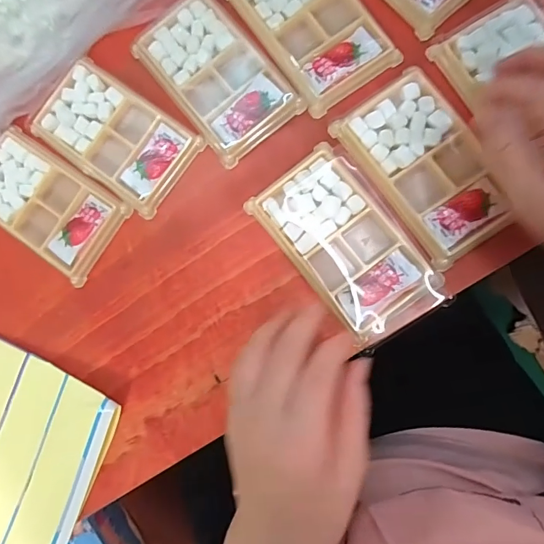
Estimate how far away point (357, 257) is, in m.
0.302
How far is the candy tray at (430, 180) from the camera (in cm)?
30.2
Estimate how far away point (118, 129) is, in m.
0.339
